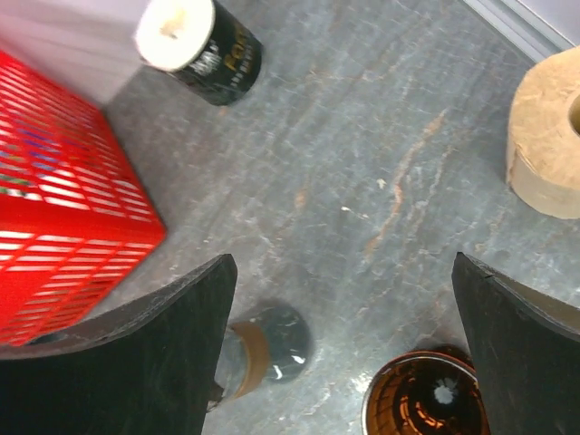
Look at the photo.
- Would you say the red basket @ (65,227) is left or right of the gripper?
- left
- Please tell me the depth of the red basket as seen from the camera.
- 14.2 inches
